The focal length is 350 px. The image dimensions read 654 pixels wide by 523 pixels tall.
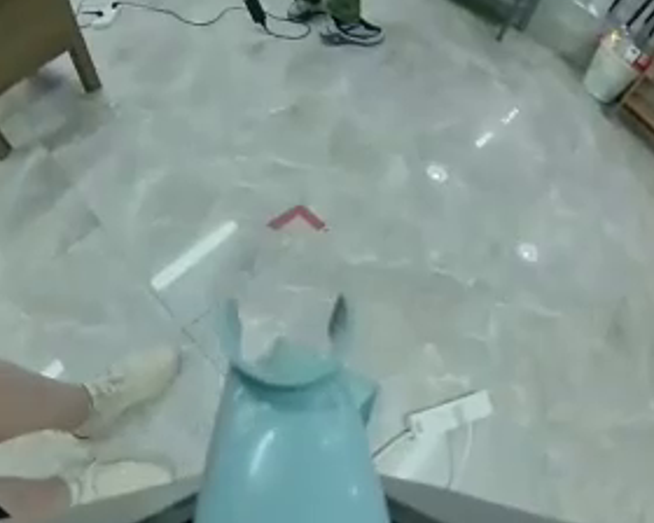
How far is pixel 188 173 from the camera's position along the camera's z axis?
954mm

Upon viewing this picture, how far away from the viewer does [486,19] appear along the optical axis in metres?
1.74

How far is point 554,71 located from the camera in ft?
5.15

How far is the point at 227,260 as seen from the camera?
83.9 cm

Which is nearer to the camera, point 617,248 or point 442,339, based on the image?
point 442,339

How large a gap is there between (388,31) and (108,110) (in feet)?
4.09

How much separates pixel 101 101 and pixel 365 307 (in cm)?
115.9

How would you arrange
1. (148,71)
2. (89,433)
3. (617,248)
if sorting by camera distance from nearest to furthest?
(89,433), (617,248), (148,71)

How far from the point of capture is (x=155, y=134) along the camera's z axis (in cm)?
101.7

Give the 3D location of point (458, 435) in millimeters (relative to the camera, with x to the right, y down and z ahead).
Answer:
(299, 379, 710)

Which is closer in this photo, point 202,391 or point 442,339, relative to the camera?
point 202,391

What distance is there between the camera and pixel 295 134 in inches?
42.40

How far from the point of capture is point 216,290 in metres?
0.80

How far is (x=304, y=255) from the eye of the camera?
872 millimetres

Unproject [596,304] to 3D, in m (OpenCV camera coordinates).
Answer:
(0.811, 0.115, 0.930)

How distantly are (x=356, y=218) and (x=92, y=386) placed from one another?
2.410 feet

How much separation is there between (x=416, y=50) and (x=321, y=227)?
107.1 cm
